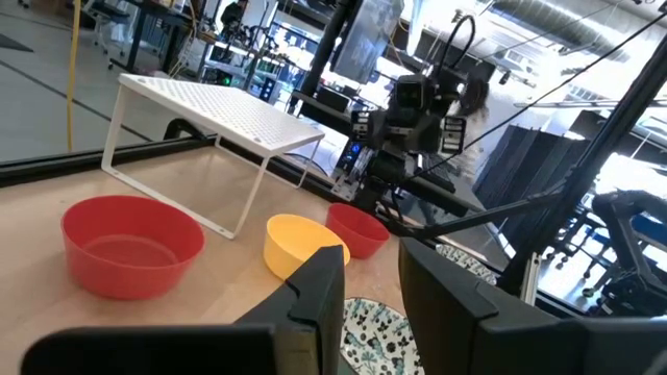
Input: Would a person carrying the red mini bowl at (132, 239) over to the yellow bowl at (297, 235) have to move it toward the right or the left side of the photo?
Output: Right.
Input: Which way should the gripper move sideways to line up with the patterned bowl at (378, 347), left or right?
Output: Right.
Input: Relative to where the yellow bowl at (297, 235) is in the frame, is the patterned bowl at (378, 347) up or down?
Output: Down.
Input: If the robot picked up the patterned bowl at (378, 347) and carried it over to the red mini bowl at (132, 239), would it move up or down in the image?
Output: Up.
